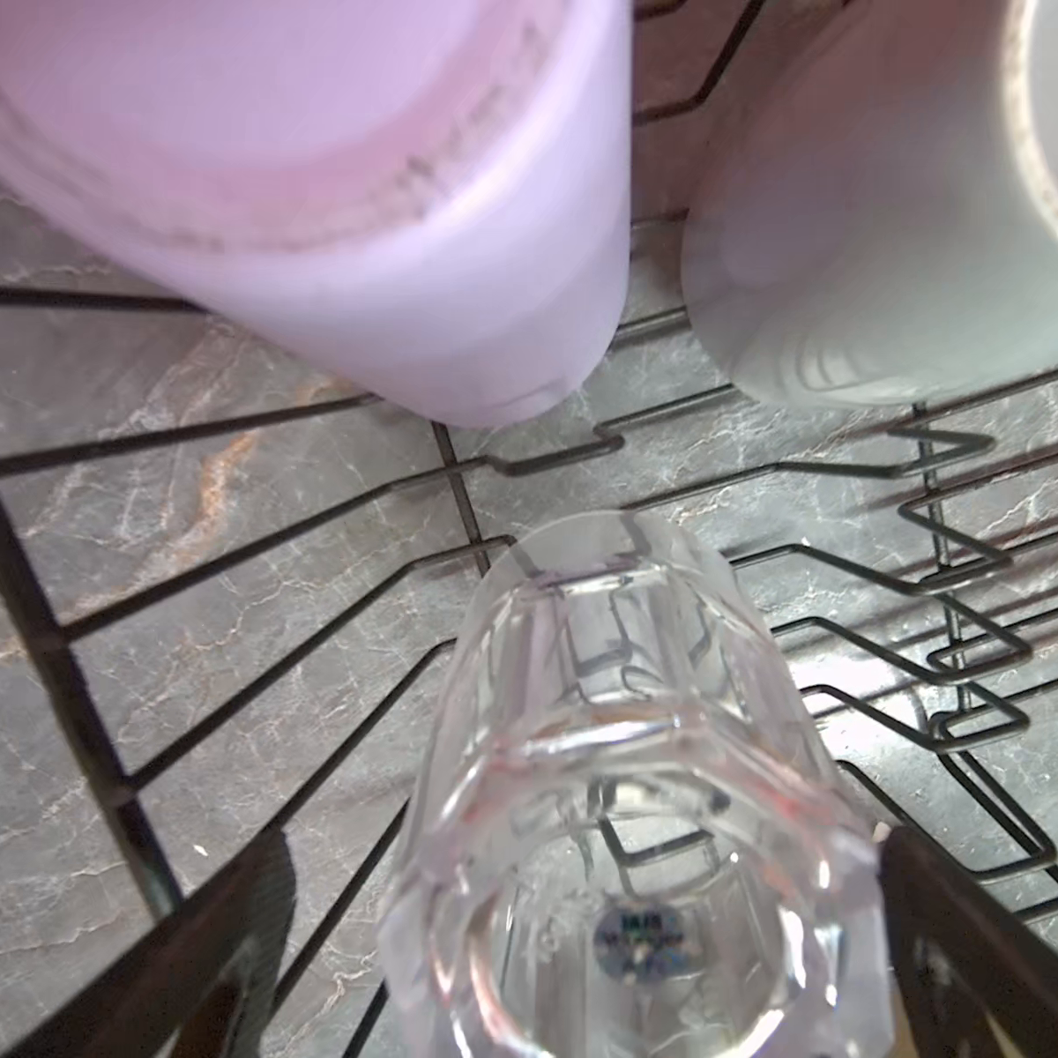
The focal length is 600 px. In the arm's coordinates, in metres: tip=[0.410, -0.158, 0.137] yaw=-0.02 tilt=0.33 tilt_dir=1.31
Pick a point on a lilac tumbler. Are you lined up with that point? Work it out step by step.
Lilac tumbler: at (353, 167)
Where the gripper would land: (556, 620)
Gap right in the picture ≈ -0.022 m
Gap up in the picture ≈ 0.084 m
Picture right, in the arm's axes = (cos(yaw), sin(yaw)) = (cos(-0.02), sin(-0.02)) = (1.000, -0.020)
Picture up, in the arm's axes = (-sin(yaw), cos(yaw)) = (0.020, 1.000)
Move = gap right * picture right + gap up * picture up = -0.022 * (1.000, -0.020) + 0.084 * (0.020, 1.000) = (-0.020, 0.084) m
New position = tip + move = (0.410, -0.158) + (-0.020, 0.084) = (0.390, -0.074) m
Length of the move = sqrt((-0.020)^2 + 0.084^2) = 0.086 m
Lined up (within 0.02 m)? 0.086 >= 0.02, so no
